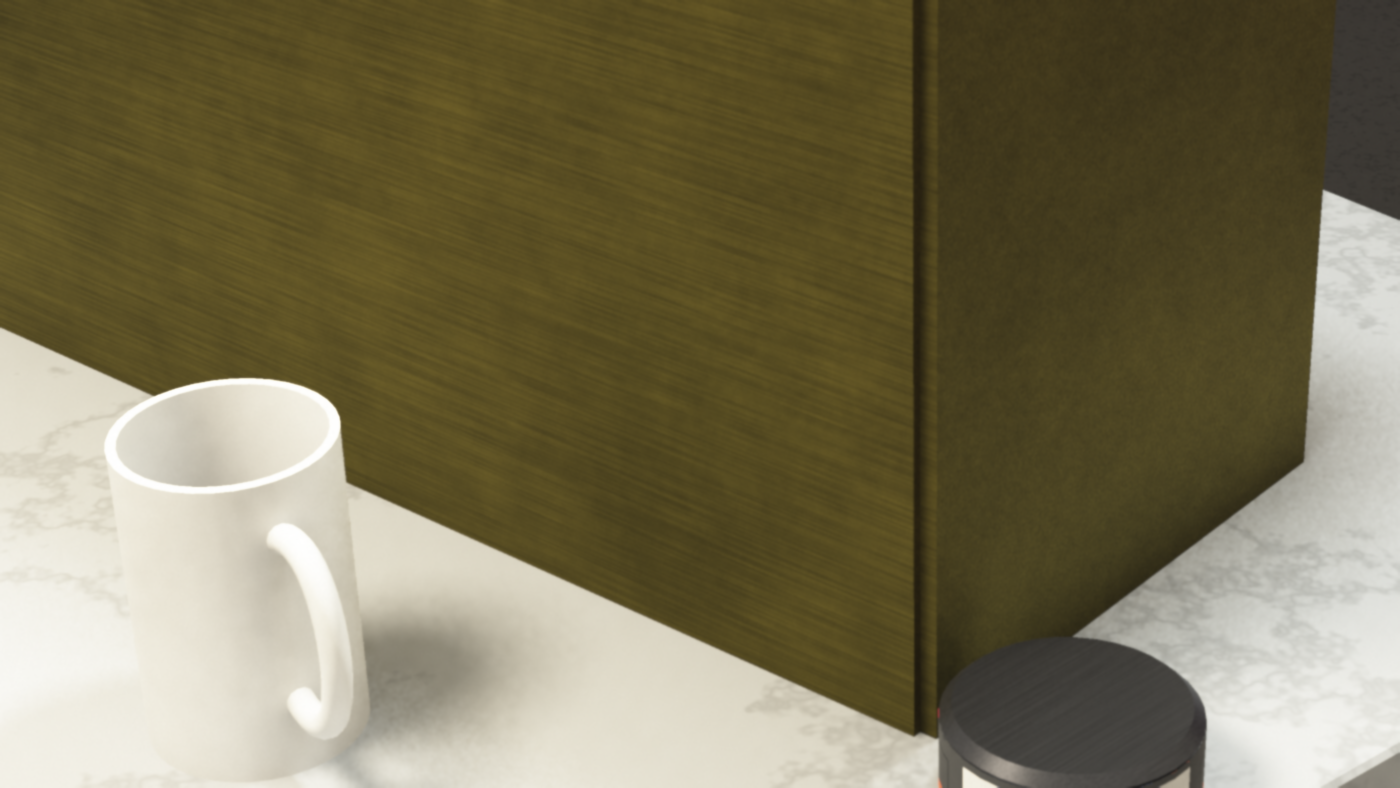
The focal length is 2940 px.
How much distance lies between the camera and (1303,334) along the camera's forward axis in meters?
1.103

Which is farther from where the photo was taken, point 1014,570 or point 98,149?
point 98,149

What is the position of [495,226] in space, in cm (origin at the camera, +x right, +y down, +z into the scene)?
(-7.1, -5.8, 102.7)

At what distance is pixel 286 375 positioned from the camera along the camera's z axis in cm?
114.7

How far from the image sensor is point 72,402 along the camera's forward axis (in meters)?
1.215

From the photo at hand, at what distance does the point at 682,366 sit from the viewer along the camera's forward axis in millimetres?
990

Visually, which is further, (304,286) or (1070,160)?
(304,286)

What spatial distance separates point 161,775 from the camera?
980 mm

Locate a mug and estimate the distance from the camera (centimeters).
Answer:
(240, 578), 93.8 centimeters

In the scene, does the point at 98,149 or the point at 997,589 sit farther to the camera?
the point at 98,149

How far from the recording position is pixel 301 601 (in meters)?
0.952

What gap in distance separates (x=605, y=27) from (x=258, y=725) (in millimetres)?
255

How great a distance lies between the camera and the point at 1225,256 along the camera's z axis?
1038 mm

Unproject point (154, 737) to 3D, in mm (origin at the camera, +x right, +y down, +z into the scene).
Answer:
(-183, 115, 988)

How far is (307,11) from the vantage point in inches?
41.37

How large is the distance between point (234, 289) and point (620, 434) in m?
0.205

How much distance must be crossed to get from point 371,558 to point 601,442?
0.117 meters

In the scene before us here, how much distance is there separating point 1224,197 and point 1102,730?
21.0cm
